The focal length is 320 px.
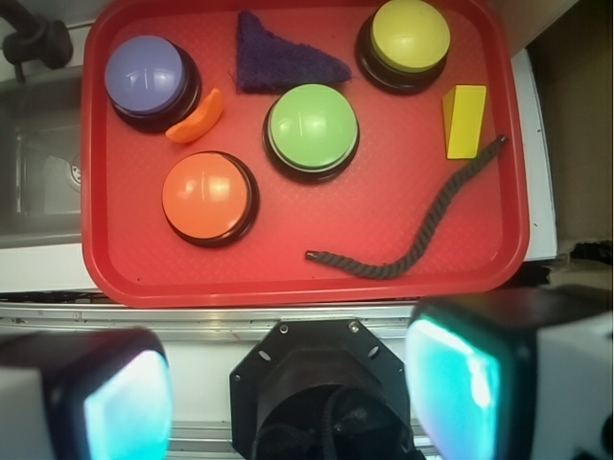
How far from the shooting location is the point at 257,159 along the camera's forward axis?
0.296 meters

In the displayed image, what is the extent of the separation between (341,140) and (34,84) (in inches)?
12.49

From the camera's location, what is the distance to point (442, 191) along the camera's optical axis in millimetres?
289

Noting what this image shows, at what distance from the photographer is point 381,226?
295mm

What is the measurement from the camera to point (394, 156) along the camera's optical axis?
29.8 centimetres

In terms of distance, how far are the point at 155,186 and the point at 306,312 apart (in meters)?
0.183

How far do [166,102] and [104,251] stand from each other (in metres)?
0.147

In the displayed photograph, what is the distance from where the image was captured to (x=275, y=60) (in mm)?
282

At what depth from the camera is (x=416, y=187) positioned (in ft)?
0.976

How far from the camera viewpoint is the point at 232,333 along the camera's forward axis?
288 mm

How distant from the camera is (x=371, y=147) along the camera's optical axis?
298 mm

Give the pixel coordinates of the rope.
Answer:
(424,236)

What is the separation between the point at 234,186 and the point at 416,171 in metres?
0.171

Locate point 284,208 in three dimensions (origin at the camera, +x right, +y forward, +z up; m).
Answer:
(-0.007, 0.294, 0.024)

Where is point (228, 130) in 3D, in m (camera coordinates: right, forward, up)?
(-0.059, 0.297, 0.098)
